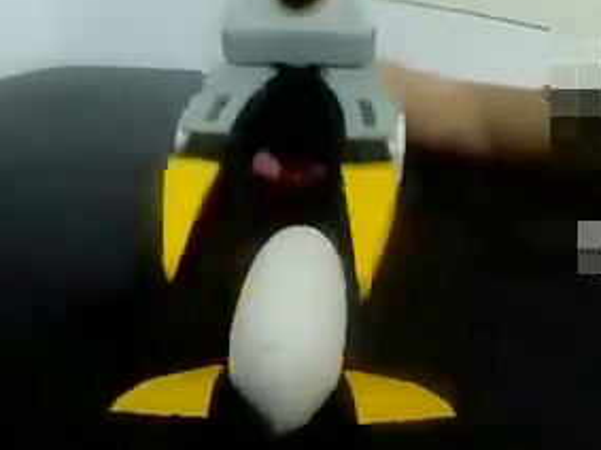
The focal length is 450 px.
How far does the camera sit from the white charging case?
I'd estimate 0.096 metres.
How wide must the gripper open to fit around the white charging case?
0.027 metres or so.
